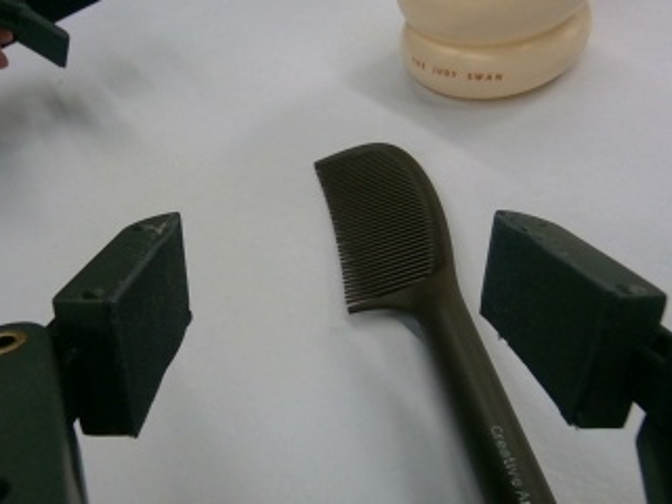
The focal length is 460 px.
Check if the point at (345, 389) is closer to camera than the point at (318, 295).
A. No B. Yes
B
Is it the cup at (492, 40) or the point at (351, 347) that's closer to the camera?
A. the cup at (492, 40) B. the point at (351, 347)
B
Depth of the comb at (395, 238) from the viewer?
A. 20.7 cm B. 12.1 cm
A
What is the distance between the camera and the point at (36, 221)?
A. 8.7 cm B. 27.7 cm C. 12.8 cm D. 18.9 cm
B
Looking at this photo, is the point at (232, 246) farther from the camera than the point at (431, 87)?
A. No B. Yes
A
How far is the comb at (395, 238) to the cup at (492, 40)?
A. 6.4 cm B. 11.5 cm
B
How far back from the lens is the point at (668, 227)?
A. 13.1 cm B. 19.4 cm C. 28.6 cm
B
